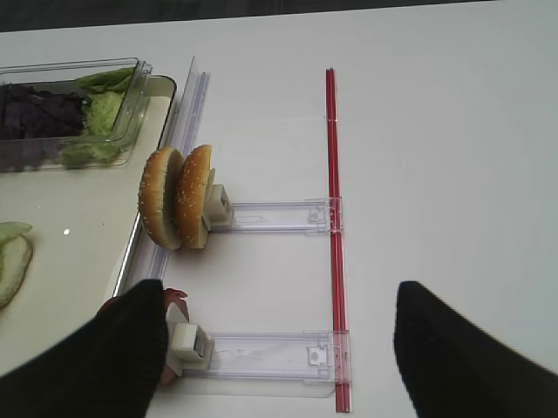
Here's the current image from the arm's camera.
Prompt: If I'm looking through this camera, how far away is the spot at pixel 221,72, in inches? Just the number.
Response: 21.4

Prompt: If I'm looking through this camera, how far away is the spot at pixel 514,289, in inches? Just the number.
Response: 13.5

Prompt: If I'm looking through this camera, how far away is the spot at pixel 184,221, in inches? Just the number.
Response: 13.5

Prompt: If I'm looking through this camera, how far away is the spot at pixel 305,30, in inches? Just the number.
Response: 22.6

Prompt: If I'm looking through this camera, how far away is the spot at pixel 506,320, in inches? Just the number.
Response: 13.0

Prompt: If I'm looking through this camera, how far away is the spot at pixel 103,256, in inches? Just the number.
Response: 15.8

